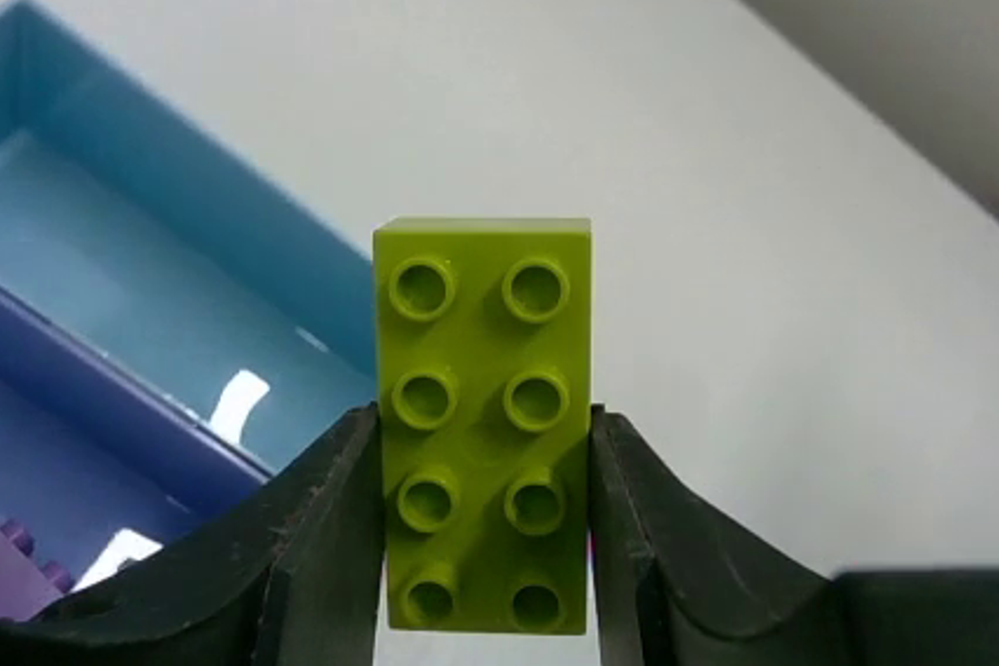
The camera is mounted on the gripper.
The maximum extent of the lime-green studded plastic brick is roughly 6.2 cm.
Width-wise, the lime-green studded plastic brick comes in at 3.0 cm.
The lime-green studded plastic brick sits 12.9 cm from the camera.
